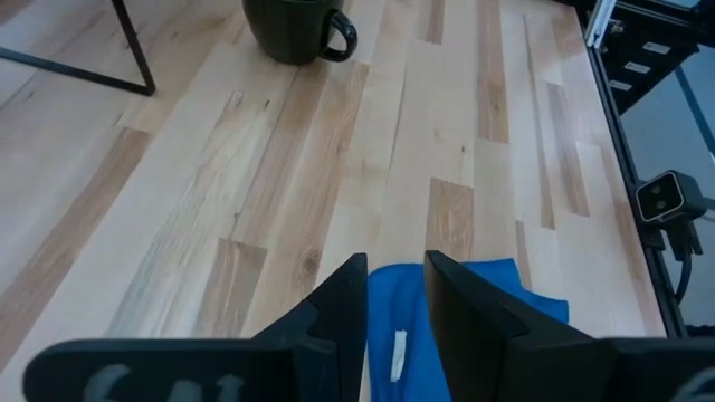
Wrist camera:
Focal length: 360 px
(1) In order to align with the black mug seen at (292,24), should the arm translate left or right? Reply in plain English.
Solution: Relative to my fingers, the black mug seen at (292,24) is on my left.
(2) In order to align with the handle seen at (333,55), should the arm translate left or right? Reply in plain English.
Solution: Relative to my fingers, the handle seen at (333,55) is on my left.
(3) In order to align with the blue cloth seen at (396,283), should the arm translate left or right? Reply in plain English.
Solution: Relative to my fingers, the blue cloth seen at (396,283) is on my right.
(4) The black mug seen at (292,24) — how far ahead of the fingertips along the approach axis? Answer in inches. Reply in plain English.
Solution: The forward distance from the fingertips along the approach axis to the black mug seen at (292,24) is 11.8 in.
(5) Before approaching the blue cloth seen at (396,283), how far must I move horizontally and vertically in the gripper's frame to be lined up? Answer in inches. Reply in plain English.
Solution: Aligning the claw with the blue cloth seen at (396,283) in gripper coordinates takes 0.7 in to the right and 4.2 in down.
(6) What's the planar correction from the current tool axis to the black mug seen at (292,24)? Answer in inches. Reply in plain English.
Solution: In the gripper's frame, pointing the fingers straight at the black mug seen at (292,24) calls for a shift of 3.1 in to the left and 4.0 in up.
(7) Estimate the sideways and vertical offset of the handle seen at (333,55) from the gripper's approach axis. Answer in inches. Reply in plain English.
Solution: In the end effector's frame, pointing the fingers straight at the handle seen at (333,55) calls for a shift of 1.7 in to the left and 3.0 in up.
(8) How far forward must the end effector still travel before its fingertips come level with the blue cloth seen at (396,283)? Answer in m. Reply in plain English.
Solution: The approach depth from the fingertips to the blue cloth seen at (396,283) is about 0.161 m.
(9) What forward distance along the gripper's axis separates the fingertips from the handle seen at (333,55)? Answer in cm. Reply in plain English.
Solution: The handle seen at (333,55) lies ahead of the gripper tips, along the gripper axis, by 34.6 cm.
